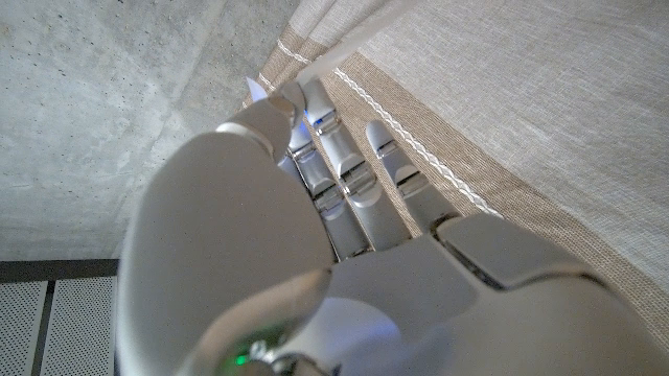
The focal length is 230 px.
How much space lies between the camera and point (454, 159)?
359mm

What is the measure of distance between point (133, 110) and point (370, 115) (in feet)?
2.298

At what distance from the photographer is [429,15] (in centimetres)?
42.1

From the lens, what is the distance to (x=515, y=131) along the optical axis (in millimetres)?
319

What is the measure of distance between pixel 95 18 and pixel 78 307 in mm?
975

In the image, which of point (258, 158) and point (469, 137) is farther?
point (469, 137)

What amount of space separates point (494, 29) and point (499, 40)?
20mm

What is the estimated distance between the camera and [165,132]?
0.774 m

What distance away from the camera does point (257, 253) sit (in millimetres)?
49

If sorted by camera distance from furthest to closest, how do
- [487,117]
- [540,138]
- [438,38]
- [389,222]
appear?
[438,38] → [487,117] → [540,138] → [389,222]

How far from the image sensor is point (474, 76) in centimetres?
36.2

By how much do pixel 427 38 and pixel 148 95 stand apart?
0.745 metres

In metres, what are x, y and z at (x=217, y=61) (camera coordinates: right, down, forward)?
(-0.331, -0.362, 0.690)

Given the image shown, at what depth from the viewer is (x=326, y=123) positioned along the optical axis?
11.9 centimetres

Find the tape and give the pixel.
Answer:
(351,48)

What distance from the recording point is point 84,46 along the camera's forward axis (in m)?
0.545

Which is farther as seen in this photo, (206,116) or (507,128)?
(206,116)

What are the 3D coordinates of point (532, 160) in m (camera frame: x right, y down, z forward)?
(0.263, -0.040, 0.302)
